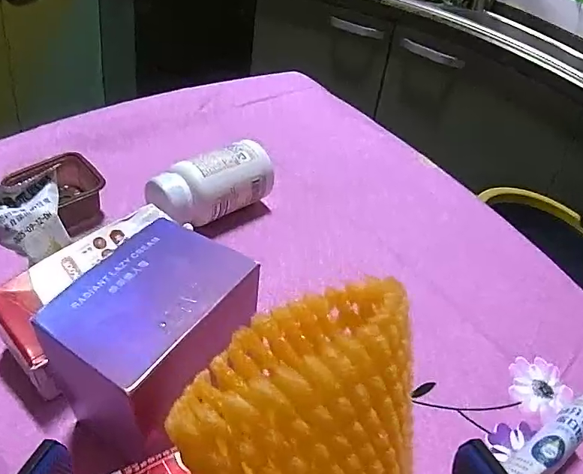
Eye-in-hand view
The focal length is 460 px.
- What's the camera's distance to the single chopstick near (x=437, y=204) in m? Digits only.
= single chopstick not visible
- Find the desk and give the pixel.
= (x=379, y=216)
